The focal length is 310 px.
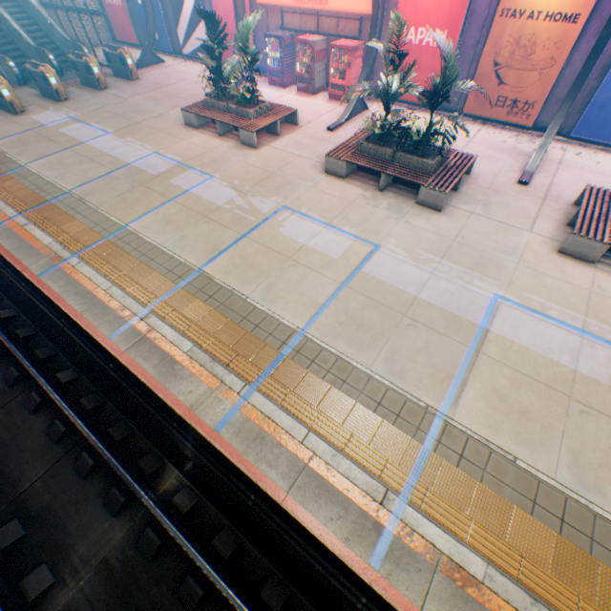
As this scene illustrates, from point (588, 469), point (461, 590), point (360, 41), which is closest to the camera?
point (461, 590)

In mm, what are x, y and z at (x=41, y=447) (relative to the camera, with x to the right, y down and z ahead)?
(-5147, 2764, 5957)

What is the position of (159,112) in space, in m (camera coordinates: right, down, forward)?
(-6.58, -8.73, 13.80)

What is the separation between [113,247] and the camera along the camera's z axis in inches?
309

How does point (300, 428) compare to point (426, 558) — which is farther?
point (300, 428)

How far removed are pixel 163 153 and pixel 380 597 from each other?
13340mm

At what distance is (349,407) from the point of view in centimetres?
513

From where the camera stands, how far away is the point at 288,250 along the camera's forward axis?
766cm

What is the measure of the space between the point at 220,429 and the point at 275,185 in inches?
294

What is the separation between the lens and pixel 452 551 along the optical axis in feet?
12.9

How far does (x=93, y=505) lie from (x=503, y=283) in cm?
922

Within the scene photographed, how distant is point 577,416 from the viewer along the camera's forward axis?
4965mm

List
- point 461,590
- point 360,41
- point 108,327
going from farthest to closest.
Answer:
1. point 360,41
2. point 108,327
3. point 461,590

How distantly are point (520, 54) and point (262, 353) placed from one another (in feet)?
44.2

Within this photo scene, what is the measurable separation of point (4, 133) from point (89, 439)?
14350 mm

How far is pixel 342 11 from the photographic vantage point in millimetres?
12695

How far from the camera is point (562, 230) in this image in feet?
26.4

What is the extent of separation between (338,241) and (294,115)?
7541mm

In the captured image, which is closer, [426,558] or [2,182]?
[426,558]

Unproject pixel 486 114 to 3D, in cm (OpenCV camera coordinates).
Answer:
(718, -759, 1212)

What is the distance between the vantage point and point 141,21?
64.1 feet

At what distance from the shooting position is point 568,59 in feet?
33.0

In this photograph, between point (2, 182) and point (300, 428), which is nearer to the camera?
point (300, 428)
